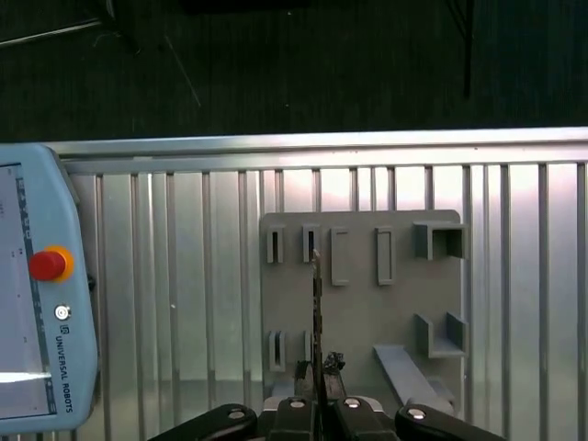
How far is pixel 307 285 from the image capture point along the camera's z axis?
1.263 feet

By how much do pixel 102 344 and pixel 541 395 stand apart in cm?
47.9

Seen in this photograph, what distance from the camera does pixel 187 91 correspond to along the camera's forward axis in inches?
48.01

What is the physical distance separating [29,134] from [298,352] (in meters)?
1.334

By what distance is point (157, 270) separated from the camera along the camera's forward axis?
0.397 m

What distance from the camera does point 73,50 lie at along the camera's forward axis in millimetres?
1242

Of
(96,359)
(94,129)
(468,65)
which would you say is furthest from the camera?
(94,129)

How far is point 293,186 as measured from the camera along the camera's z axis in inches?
15.36

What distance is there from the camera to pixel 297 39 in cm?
120.1

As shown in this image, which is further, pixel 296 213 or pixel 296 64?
pixel 296 64

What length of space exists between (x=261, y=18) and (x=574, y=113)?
41.99 inches

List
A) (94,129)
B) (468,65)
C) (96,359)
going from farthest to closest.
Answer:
(94,129) > (468,65) > (96,359)

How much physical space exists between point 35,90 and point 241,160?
1.259 m

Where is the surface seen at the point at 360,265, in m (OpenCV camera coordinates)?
(0.071, 0.042, 0.382)

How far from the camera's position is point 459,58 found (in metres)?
1.178

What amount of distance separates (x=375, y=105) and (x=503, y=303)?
0.939 m

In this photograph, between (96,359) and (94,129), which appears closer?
(96,359)

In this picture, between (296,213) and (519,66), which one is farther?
(519,66)

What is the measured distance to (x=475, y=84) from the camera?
1.175 metres

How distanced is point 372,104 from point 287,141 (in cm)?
89.9

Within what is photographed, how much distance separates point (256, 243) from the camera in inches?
15.43

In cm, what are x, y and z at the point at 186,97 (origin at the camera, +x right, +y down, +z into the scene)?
(-35.8, -42.9, 122.0)

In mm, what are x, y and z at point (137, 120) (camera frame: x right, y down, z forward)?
(-527, -355, 1230)
